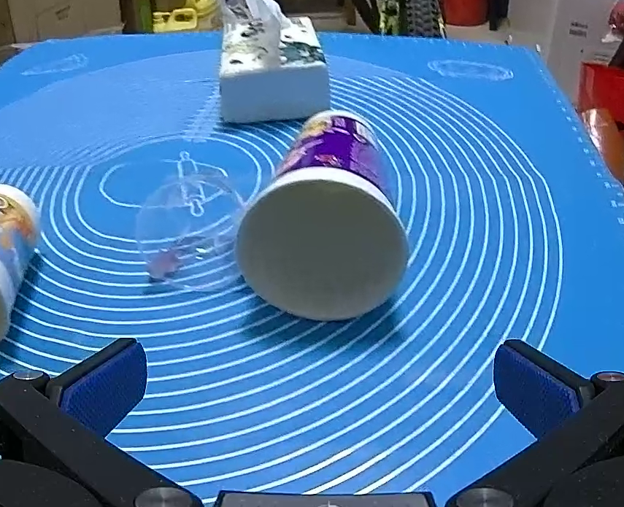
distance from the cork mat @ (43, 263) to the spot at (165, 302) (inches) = not in frame
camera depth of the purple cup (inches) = 9.7
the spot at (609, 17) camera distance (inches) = 44.1
